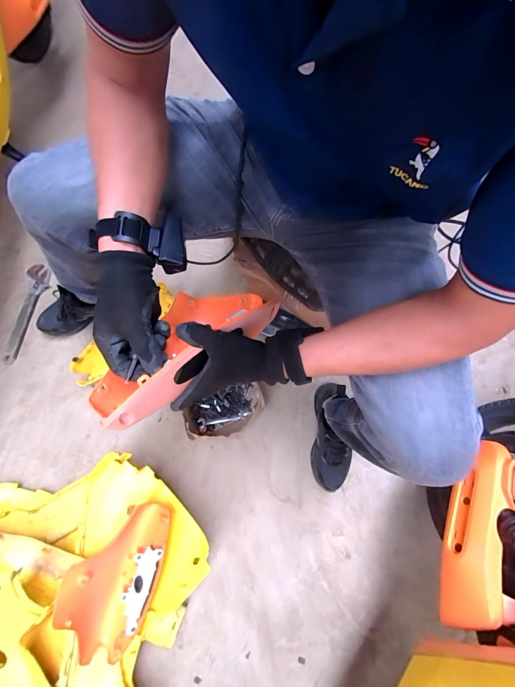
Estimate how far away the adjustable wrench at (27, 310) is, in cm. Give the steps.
Opposite edges: (40, 264), (12, 364)
Real span across the view ≈ 29.8 cm
Span in the image = √((40 - 12)² + (364 - 264)²) = 104 px
Focal length ≈ 280 px
Distance = focal length × real span / span in the image = 280 × 29.8 / 104 = 80.2 cm
